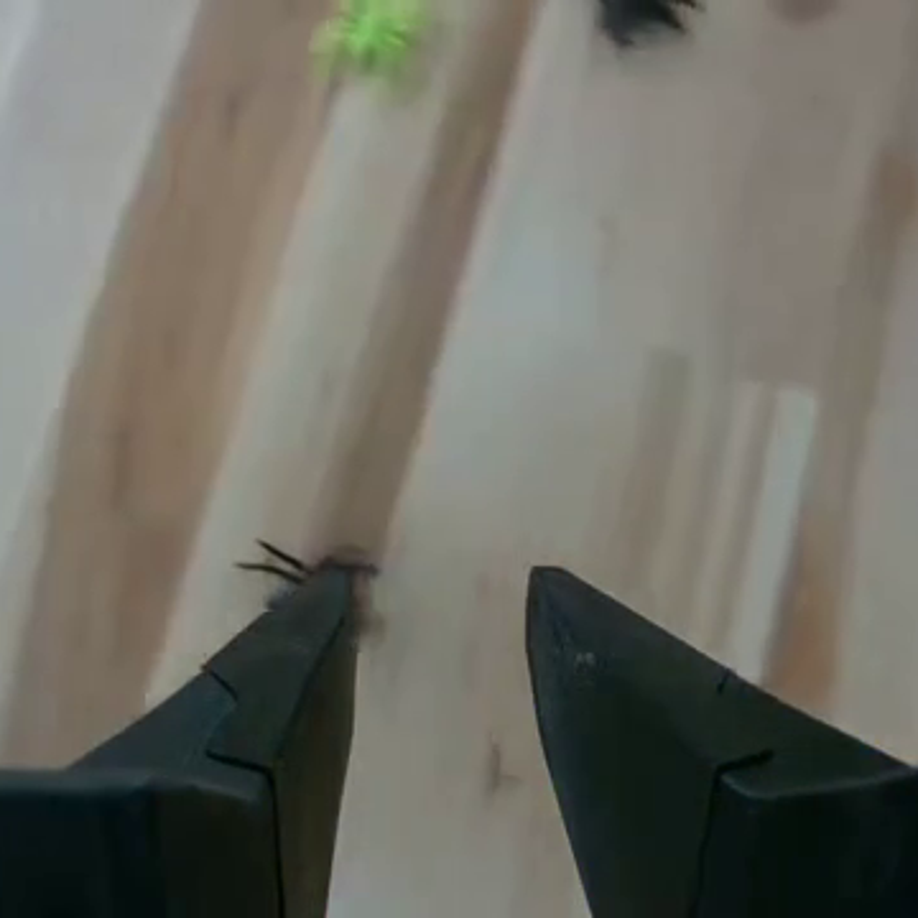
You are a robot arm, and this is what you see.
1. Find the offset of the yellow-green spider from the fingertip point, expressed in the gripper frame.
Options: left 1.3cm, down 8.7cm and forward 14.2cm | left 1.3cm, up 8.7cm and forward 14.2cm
left 1.3cm, up 8.7cm and forward 14.2cm
